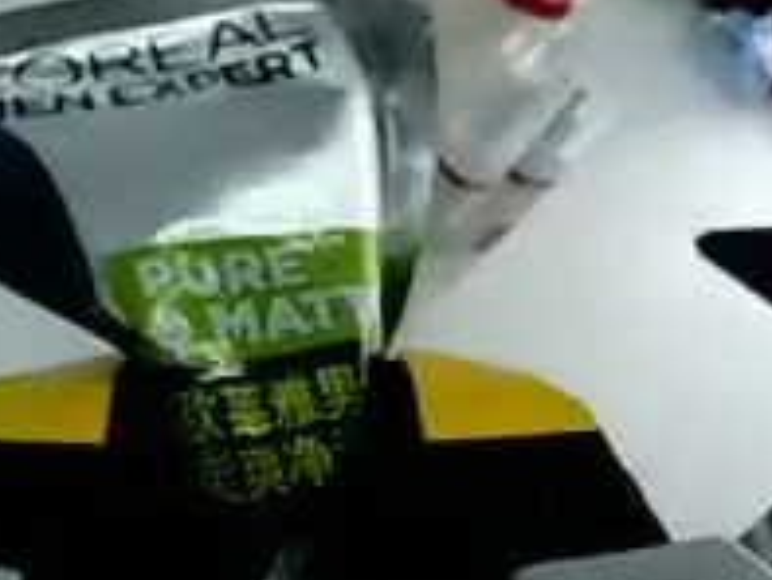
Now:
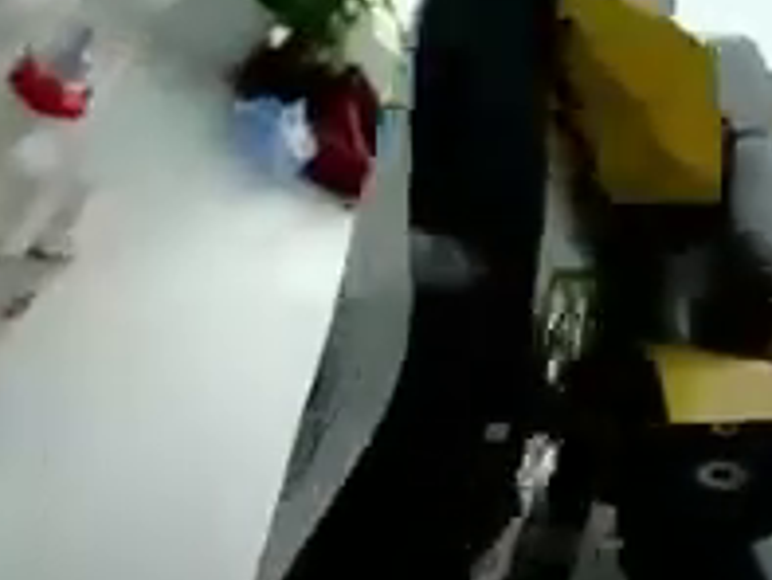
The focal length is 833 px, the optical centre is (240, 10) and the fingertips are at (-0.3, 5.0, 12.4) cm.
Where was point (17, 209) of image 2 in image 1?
[496, 125]
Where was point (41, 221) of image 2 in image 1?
[524, 138]
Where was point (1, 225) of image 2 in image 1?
[478, 143]
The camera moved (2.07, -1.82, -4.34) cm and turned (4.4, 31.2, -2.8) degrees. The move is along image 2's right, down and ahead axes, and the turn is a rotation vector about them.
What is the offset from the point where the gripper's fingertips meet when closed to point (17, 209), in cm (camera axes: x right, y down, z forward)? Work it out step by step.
Same point in image 1: (496, 125)
Lens distortion: too large to triangulate
Estimated depth ≈ 28.4 cm
Right of the camera ≈ -8.0 cm
Down from the camera ≈ 7.1 cm
Offset = (right, down, depth) − fingertips = (-8.0, 7.1, 28.4) − (-0.3, 5.0, 12.4) = (-7.7, 2.1, 16.0) cm
Is that point where the fingertips would close? no
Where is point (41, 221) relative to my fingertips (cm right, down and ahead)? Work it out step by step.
Same point in image 1: (524, 138)
Lens distortion: too large to triangulate
Estimated depth ≈ 29.8 cm
Right of the camera ≈ -7.5 cm
Down from the camera ≈ 7.9 cm
Offset = (right, down, depth) − fingertips = (-7.5, 7.9, 29.8) − (-0.3, 5.0, 12.4) = (-7.2, 2.9, 17.4) cm
Is that point where the fingertips would close? no
